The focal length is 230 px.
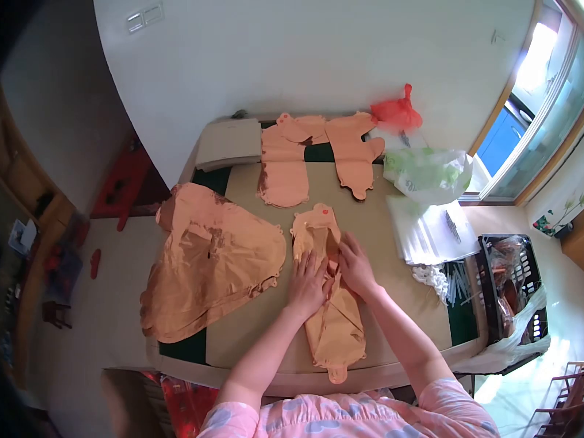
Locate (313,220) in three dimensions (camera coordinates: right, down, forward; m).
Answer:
(0.056, 0.003, 0.581)

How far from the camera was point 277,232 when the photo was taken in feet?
1.873

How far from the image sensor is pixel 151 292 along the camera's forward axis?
492 millimetres

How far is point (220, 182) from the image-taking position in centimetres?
66.9

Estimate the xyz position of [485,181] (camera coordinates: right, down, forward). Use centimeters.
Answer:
(202.5, -40.0, 169.3)

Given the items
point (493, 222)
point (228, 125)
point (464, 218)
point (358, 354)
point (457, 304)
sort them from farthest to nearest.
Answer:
point (493, 222) → point (228, 125) → point (464, 218) → point (457, 304) → point (358, 354)

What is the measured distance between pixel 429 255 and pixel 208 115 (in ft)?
3.326

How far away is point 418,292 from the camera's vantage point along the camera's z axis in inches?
18.73

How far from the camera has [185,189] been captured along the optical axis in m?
0.659

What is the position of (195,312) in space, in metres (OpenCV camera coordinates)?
(-0.238, 0.223, 0.475)

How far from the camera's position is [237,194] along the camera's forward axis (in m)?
0.642

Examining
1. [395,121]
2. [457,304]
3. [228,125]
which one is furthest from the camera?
[395,121]

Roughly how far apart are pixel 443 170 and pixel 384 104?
40.5cm

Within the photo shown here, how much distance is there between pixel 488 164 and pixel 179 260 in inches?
107.55

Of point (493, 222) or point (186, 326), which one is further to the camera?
point (493, 222)

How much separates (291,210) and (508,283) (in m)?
0.796

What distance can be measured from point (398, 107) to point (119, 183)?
2.221 meters

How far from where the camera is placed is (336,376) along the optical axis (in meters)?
0.391

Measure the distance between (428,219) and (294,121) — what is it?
0.602 meters

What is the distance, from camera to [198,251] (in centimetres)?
54.7

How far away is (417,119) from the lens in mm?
803

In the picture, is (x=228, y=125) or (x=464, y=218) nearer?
(x=464, y=218)
